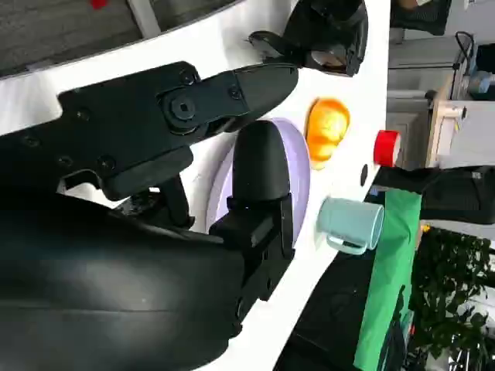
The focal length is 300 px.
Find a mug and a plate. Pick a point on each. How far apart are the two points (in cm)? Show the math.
Mug: pixel (352, 225), depth ≈ 51.1 cm
Plate: pixel (301, 181), depth ≈ 40.6 cm
Gap across the image ≈ 12.7 cm
Depth gap = 51.1 - 40.6 = 10.5 cm
Total distance = √(gap across the image² + depth gap²) = √(12.7² + 10.5²) = 16.5 cm
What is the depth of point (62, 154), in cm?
6.4
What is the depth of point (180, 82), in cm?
7.8
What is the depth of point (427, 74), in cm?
188.2
